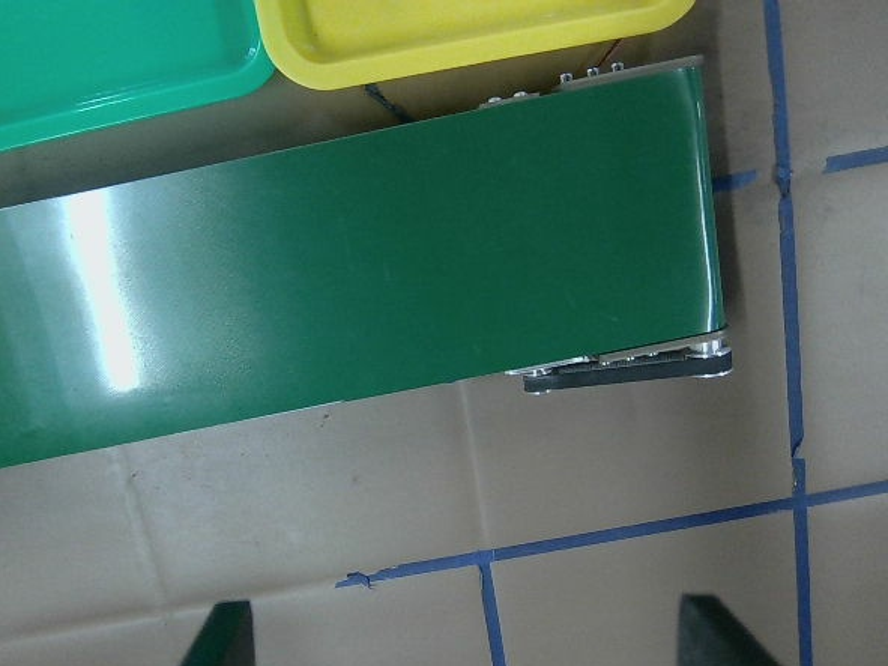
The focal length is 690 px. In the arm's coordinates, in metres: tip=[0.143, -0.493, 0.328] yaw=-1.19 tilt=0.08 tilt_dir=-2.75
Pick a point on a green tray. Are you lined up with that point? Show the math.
Green tray: at (21, 74)
Spot straight below the gripper: (431, 384)
Offset right in the picture ≈ -0.255 m
Offset up in the picture ≈ 0.192 m
Picture right, in the arm's axes = (cos(yaw), sin(yaw)) = (cos(-1.19), sin(-1.19)) = (0.372, -0.928)
Picture up, in the arm's axes = (-sin(yaw), cos(yaw)) = (0.928, 0.372)
Move = offset right * picture right + offset up * picture up = -0.255 * (0.372, -0.928) + 0.192 * (0.928, 0.372) = (0.083, 0.308) m
Goal = tip + move = (0.143, -0.493) + (0.083, 0.308) = (0.226, -0.185) m
Distance to move = sqrt(0.083^2 + 0.308^2) = 0.319 m
Lined up (within 0.02 m)? 0.319 >= 0.02, so no
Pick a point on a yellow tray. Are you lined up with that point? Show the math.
Yellow tray: at (325, 44)
Spot straight below the gripper: (431, 384)
Offset right in the picture ≈ -0.063 m
Offset up in the picture ≈ 0.207 m
Picture right, in the arm's axes = (cos(yaw), sin(yaw)) = (cos(-1.19), sin(-1.19)) = (0.372, -0.928)
Picture up, in the arm's axes = (-sin(yaw), cos(yaw)) = (0.928, 0.372)
Move = offset right * picture right + offset up * picture up = -0.063 * (0.372, -0.928) + 0.207 * (0.928, 0.372) = (0.169, 0.135) m
Goal = tip + move = (0.143, -0.493) + (0.169, 0.135) = (0.312, -0.358) m
Distance to move = sqrt(0.169^2 + 0.135^2) = 0.216 m
Lined up (within 0.02 m)? 0.216 >= 0.02, so no
